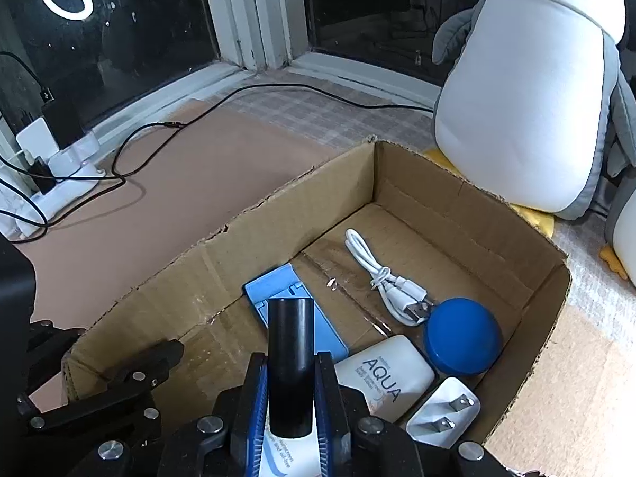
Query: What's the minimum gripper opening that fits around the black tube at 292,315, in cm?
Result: 1.6 cm
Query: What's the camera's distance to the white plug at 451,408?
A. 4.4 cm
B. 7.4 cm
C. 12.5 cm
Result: C
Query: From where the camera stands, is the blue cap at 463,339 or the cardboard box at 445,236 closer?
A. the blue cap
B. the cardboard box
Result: A
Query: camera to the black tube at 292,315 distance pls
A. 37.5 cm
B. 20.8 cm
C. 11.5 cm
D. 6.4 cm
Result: C
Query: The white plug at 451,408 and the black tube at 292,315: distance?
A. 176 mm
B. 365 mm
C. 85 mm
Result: C
